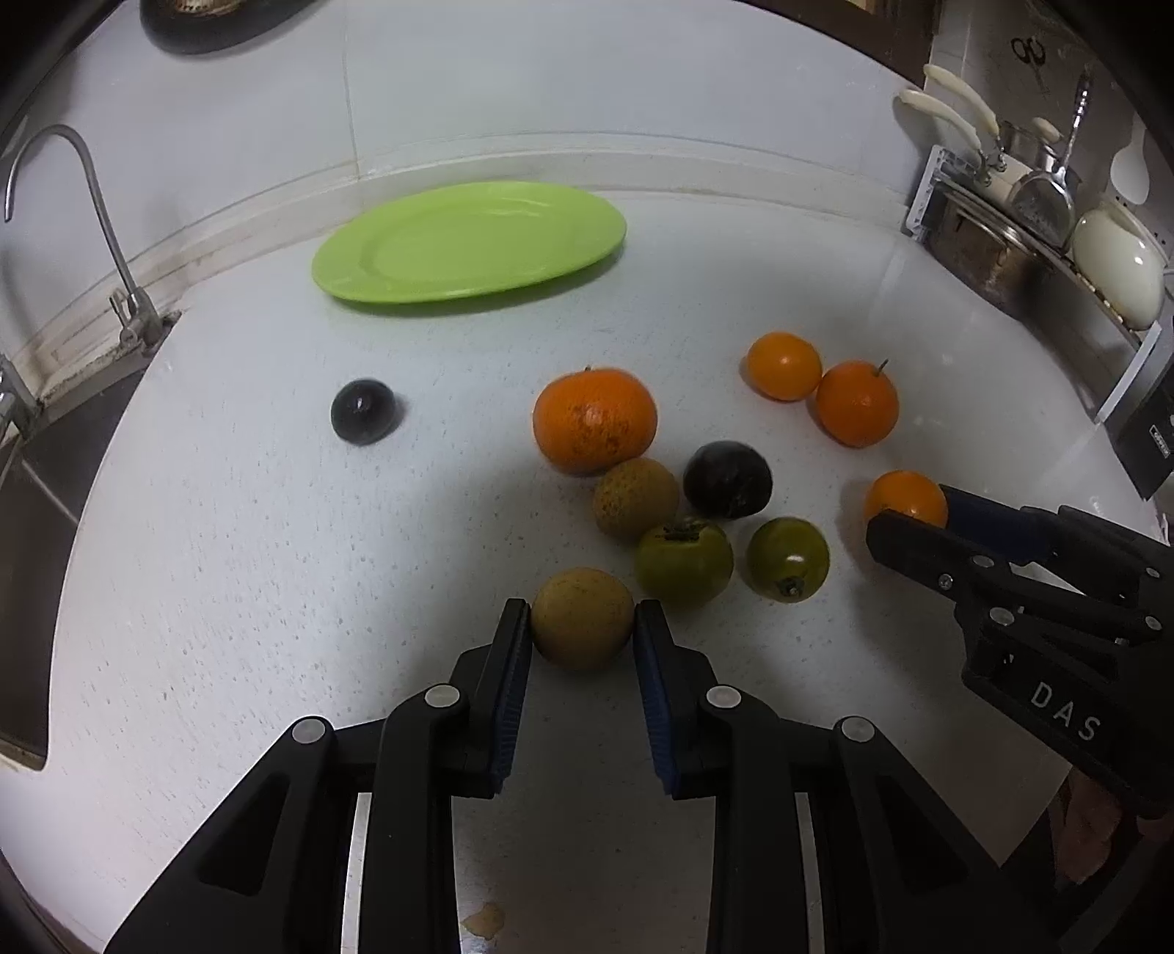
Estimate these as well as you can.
Looking at this photo, what's the depth of the small round tan-brown fruit at (580, 617) in cm? Answer in JSON.
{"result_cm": 10.2}
Hey, how wide's the orange at (596, 415) in cm? Answer in JSON.
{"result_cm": 4.0}
In terms of depth, which comes first from the camera: the orange at (596, 415) or the green plate at (467, 240)? Answer in JSON.
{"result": "orange"}
how wide is the small round tan-brown fruit at (580, 617), more than 6 cm? Answer in JSON.
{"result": false}
